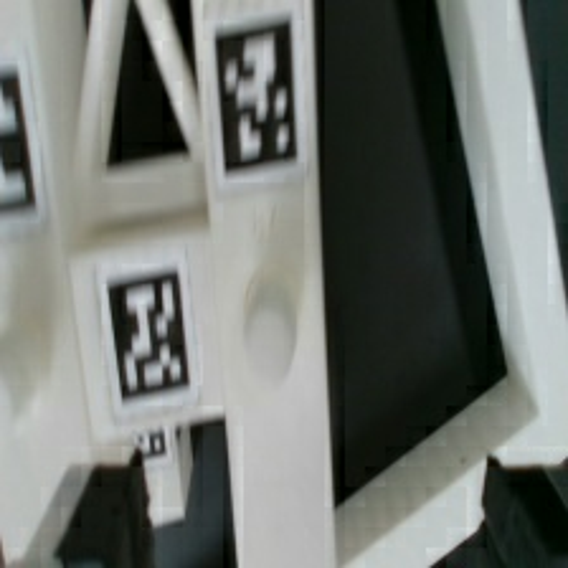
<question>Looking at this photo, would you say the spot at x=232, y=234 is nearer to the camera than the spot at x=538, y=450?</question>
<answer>yes</answer>
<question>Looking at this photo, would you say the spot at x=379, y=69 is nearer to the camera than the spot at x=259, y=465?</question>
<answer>no</answer>
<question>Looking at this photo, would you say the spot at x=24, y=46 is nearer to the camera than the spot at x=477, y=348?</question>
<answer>yes</answer>
